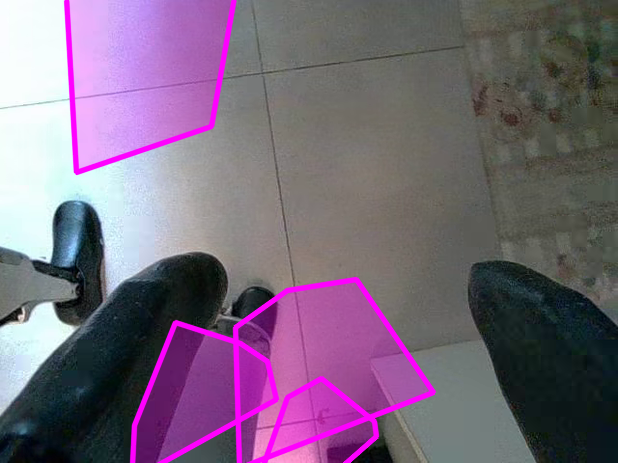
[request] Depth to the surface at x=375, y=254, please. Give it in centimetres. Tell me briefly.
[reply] Looks like 63.7 centimeters.
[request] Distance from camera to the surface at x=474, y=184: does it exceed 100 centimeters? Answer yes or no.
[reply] No.
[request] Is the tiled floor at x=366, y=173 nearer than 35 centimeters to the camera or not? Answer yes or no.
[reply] No.
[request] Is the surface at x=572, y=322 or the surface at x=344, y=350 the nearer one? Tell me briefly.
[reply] the surface at x=572, y=322
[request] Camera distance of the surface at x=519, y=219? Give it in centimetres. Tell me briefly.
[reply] Roughly 65.1 centimeters from the viewpoint.
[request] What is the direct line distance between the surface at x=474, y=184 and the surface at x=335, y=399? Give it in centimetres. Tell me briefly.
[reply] About 42.5 centimeters.
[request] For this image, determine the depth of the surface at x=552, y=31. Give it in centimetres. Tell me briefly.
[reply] Maybe 64.1 centimeters.
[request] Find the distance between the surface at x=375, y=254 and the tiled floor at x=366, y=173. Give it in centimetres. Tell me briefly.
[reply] About 13.3 centimeters, straight-line.
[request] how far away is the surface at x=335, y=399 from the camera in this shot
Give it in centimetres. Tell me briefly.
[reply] Roughly 64.4 centimeters.
